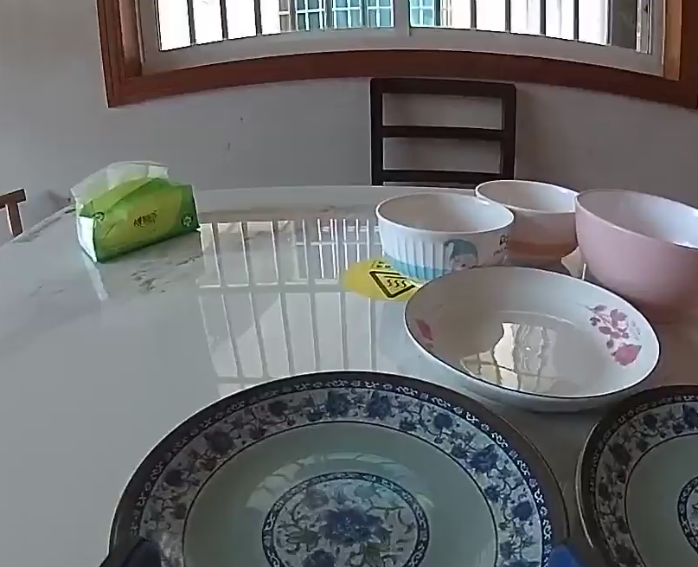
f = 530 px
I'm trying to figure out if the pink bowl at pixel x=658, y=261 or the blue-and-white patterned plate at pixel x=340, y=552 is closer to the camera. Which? That would be the blue-and-white patterned plate.
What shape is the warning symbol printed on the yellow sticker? A triangle
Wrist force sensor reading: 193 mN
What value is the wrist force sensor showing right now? 193 mN
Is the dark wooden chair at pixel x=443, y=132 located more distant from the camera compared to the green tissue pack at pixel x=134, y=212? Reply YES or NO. YES
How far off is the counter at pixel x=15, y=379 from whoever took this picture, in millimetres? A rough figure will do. I'd estimate 358 mm.
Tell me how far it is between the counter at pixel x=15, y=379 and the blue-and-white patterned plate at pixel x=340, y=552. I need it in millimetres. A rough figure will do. Around 304 mm.
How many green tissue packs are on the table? There is one green tissue pack on the table.
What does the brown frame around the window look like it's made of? It looks like it's made of wood.
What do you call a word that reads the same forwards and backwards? A palindrome
